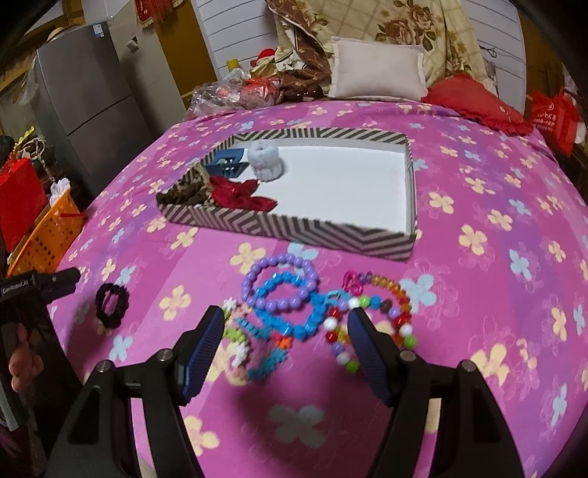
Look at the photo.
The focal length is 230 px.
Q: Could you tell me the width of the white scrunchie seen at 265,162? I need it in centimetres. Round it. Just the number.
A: 4
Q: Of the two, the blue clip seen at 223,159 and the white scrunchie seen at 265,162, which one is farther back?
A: blue clip
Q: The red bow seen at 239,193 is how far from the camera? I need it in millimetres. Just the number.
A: 273
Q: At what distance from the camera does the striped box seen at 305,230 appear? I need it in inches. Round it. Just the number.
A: 8
